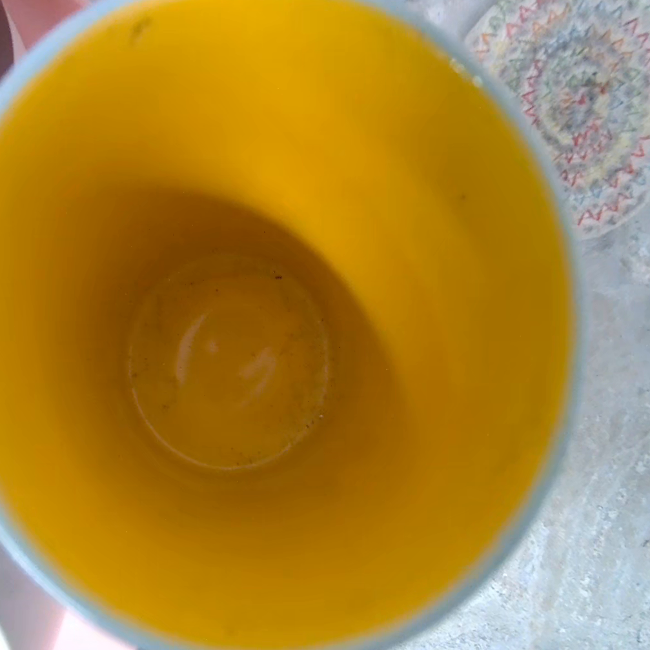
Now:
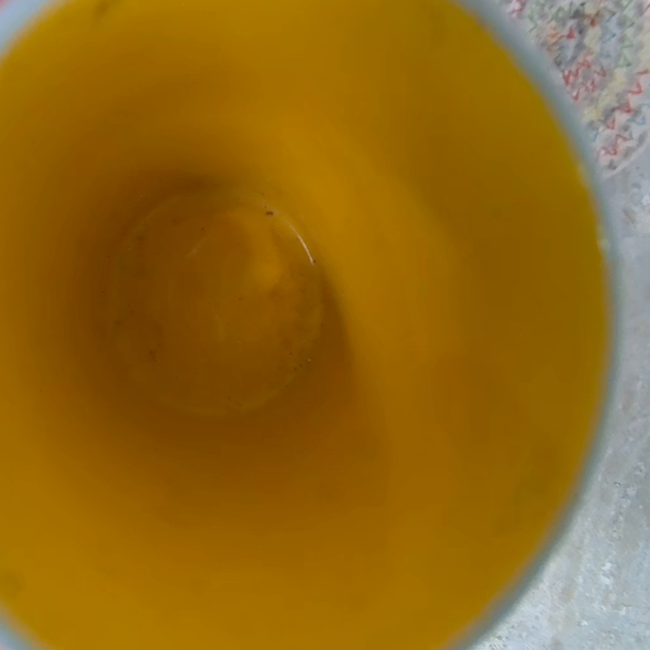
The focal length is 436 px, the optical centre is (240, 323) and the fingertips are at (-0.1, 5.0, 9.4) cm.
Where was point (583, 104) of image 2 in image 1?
[589, 164]
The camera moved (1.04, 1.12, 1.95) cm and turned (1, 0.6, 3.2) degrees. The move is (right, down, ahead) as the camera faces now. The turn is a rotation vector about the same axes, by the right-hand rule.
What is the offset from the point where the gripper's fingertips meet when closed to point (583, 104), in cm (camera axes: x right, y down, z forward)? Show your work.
Match in image 1: (589, 164)
Lens distortion: small
Without the rotation = (589, 164) rotated by (-1, -0.6, -3.2) degrees = (570, 155)
Shift in y = 155 − 104 = 51 px
Pixels from centre = 155 − 323 = -168 px
Depth = (focal length × move down − pixels from centre × move ahead) / shift = (436 × 1.12 − (-168) × 1.95) / 51 = (488.32 − (-327.6)) / 51 = 815.92 / 51 = 16.0 cm
Right of the camera ≈ 12.6 cm
Down from the camera ≈ -7.6 cm
Offset = (right, down, depth) − fingertips = (12.6, -7.6, 16.0) − (-0.1, 5.0, 9.4) = (12.7, -12.6, 6.6) cm
Would closing now pinch that exact spot? no
